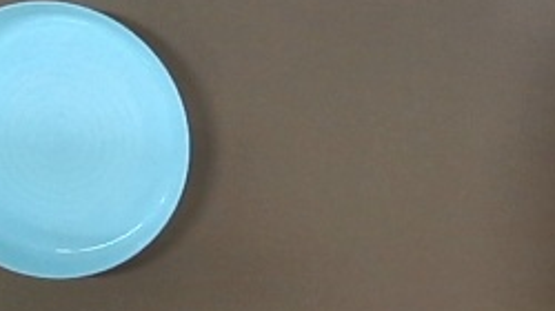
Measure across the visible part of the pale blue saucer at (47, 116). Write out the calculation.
Actual size ≈ 18.1 cm
Opposite edges: (51, 3), (51, 276)
Size in the image = 276 − 3 = 273 px
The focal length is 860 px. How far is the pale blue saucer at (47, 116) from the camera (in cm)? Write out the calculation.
Depth = focal length × actual size ÷ size in the image = 860 × 18.1 ÷ 273 = 57.0 cm
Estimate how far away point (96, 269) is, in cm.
57.0
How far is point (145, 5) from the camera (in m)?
0.57
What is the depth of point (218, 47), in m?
0.57
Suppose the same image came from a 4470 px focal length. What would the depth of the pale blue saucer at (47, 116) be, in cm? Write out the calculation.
Depth = focal length × actual size ÷ size in the image = 4470 × 18.1 ÷ 273 = 296.4 cm
